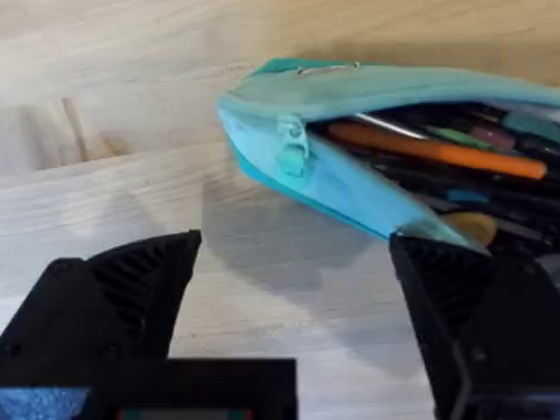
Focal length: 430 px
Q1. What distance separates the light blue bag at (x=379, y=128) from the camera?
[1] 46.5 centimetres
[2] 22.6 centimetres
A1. 2

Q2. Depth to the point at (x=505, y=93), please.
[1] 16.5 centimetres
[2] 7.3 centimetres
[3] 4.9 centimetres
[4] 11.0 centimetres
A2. 1

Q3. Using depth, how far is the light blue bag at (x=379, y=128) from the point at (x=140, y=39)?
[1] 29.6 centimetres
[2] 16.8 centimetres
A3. 2

